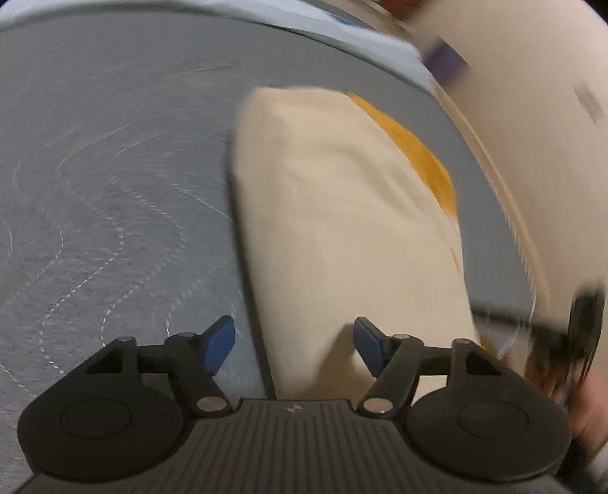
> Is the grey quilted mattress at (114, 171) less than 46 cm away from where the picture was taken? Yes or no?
Yes.
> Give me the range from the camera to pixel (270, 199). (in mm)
About 184 mm.
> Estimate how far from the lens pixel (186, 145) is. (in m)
About 0.244 m.
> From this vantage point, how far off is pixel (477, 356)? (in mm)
About 78 mm.
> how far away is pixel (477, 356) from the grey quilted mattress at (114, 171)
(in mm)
About 271 mm.
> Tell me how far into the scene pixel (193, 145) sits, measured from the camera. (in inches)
About 9.8 in.
